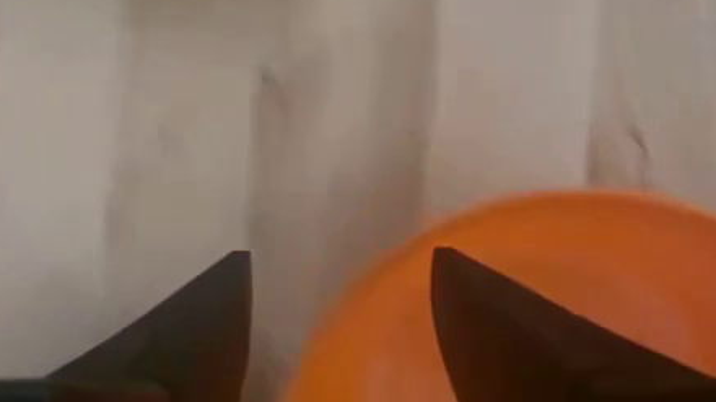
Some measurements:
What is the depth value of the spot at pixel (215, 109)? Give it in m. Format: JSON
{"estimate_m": 0.160}
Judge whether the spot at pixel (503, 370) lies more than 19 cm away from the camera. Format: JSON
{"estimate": false}
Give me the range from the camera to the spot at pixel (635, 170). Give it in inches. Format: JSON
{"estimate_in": 5.9}
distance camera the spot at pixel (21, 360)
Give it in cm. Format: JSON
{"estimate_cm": 16.9}
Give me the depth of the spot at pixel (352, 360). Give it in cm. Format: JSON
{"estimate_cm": 14.2}
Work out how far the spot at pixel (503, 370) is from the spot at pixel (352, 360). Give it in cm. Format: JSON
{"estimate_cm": 6.7}
